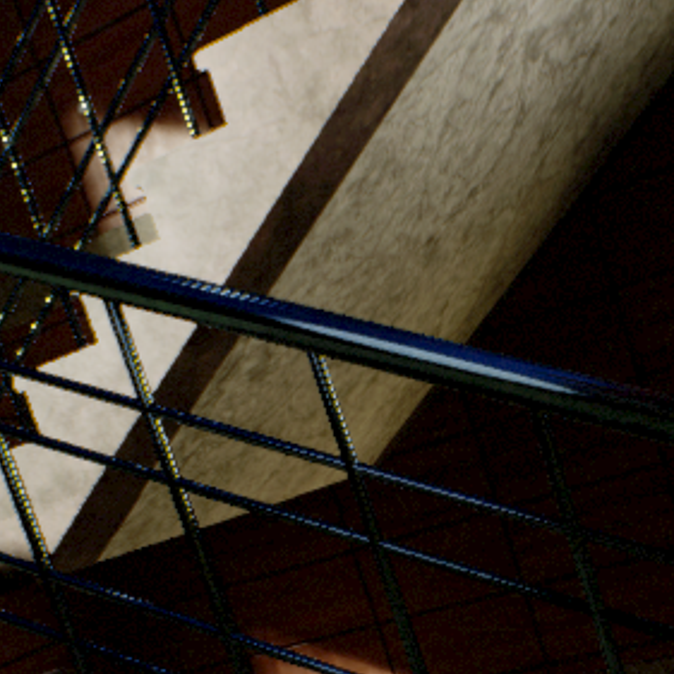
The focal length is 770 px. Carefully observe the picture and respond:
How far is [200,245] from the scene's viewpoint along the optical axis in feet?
6.79

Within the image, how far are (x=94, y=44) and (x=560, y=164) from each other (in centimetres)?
333

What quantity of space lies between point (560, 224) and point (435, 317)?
1.10 metres

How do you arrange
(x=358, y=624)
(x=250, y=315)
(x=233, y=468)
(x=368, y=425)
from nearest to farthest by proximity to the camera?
(x=250, y=315)
(x=233, y=468)
(x=368, y=425)
(x=358, y=624)

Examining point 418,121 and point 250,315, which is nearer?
point 250,315

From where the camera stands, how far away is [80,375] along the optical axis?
87.1 inches

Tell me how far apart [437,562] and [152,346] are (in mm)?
1252

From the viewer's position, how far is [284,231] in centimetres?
210

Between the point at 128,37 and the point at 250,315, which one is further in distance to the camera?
the point at 128,37

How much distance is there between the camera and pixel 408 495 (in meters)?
4.64

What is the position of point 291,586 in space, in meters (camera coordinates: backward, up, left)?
(-4.96, -1.65, 0.29)

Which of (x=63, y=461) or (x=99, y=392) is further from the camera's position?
(x=63, y=461)

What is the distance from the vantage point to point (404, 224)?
2.63 meters

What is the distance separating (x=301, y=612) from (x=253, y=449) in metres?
2.45

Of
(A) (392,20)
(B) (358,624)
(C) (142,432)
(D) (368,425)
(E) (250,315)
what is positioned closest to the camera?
(E) (250,315)

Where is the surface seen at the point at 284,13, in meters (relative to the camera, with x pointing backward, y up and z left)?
(-1.99, 0.70, 0.09)

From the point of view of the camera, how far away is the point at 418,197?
2588 mm

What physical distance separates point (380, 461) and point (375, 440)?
46 cm

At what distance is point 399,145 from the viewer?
89.3 inches

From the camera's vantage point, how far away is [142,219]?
17.8 feet

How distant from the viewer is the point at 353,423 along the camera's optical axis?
3674mm

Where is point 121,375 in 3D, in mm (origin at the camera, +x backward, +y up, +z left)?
(-2161, -125, 539)

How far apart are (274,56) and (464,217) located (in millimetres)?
1200
